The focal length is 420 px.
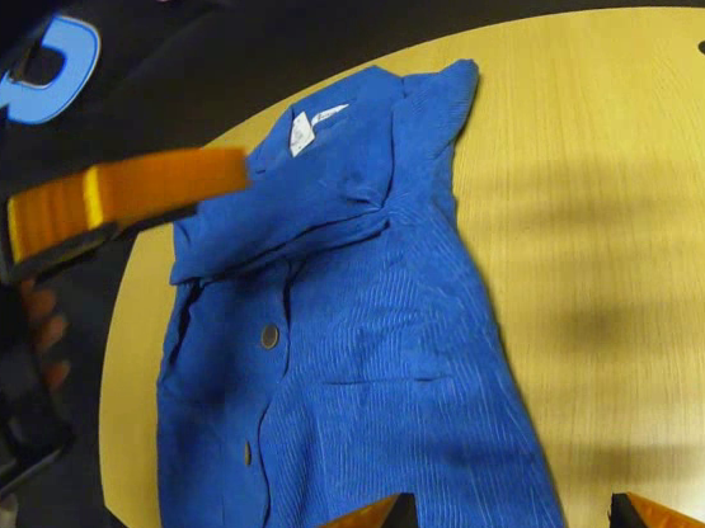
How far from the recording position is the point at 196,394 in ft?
1.343

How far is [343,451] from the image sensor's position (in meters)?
0.254

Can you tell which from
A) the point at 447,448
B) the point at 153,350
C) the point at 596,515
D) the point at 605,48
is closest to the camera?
the point at 596,515

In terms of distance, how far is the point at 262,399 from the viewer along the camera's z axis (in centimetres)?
32.9

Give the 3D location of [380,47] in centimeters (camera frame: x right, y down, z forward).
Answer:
(0.6, -34.6, 50.0)

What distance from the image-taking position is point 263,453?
0.284m

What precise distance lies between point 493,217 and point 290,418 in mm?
221

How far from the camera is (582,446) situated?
0.562 ft

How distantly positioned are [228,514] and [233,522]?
1.3 cm

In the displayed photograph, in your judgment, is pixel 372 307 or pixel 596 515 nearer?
pixel 596 515

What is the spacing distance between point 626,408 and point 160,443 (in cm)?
51.4

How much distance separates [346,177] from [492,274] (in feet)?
0.599

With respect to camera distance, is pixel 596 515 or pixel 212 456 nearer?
pixel 596 515

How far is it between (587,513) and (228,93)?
744mm

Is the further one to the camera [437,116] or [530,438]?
[437,116]

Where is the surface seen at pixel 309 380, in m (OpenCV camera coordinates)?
(-0.035, 0.093, 0.286)

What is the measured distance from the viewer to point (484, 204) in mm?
285

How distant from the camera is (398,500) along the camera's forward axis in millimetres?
124

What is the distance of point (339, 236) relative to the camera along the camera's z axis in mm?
339

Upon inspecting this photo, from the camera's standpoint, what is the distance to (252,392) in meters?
0.343

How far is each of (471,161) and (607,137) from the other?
0.110 m

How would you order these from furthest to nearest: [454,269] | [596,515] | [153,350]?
1. [153,350]
2. [454,269]
3. [596,515]

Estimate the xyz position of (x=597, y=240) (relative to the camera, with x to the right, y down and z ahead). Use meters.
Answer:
(0.149, -0.022, 0.220)
